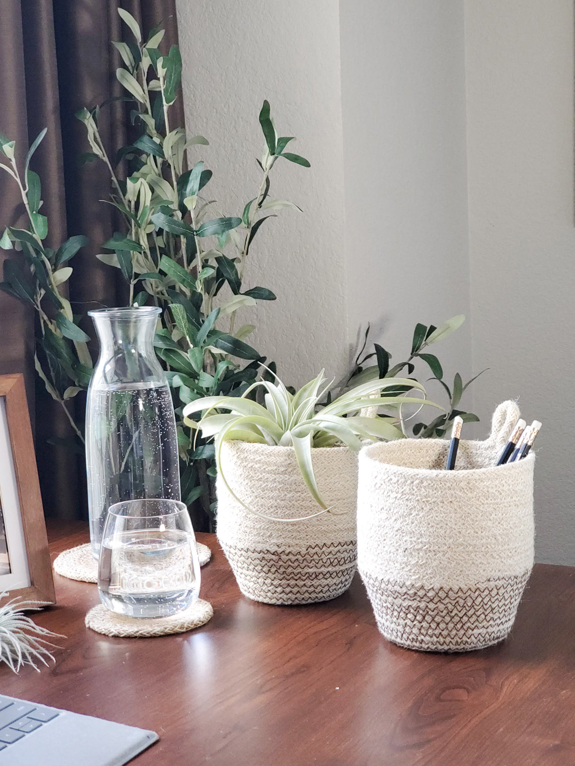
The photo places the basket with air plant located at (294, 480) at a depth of 114cm.
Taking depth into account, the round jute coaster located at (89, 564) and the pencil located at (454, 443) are 41cm apart.
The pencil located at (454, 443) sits 112cm from the camera.
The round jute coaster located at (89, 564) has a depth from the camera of 130cm.
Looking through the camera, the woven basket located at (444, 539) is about 103cm away.
